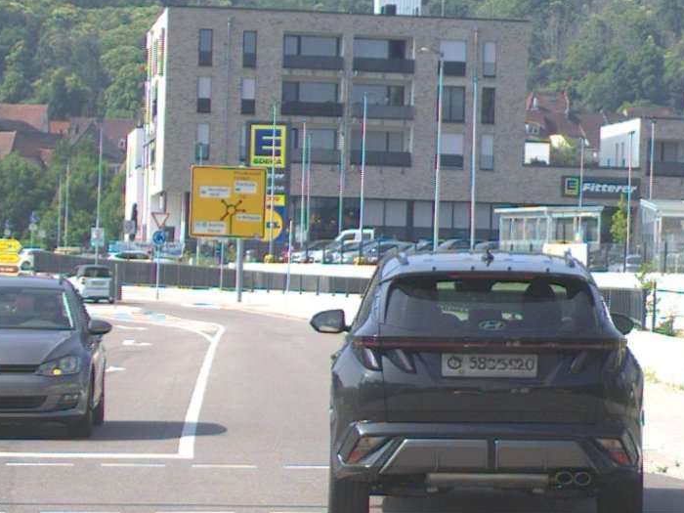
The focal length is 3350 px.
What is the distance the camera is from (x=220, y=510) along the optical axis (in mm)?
21192

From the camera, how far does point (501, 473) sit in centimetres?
1869

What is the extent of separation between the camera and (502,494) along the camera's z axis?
62.5 ft

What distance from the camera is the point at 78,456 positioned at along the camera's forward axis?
2651 cm

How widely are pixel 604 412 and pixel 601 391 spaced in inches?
7.5

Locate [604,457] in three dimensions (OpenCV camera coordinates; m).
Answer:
(1.48, 1.13, 18.83)

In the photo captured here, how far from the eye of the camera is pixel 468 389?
1875 centimetres

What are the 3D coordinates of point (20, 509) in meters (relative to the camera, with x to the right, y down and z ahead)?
(-2.00, 1.56, 20.99)

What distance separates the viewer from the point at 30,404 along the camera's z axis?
29868mm

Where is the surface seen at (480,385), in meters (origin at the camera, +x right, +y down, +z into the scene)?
(0.77, 0.72, 18.68)

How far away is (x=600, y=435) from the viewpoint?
60.9 feet

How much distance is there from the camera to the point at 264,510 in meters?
21.2

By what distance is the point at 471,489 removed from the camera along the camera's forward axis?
62.3 feet
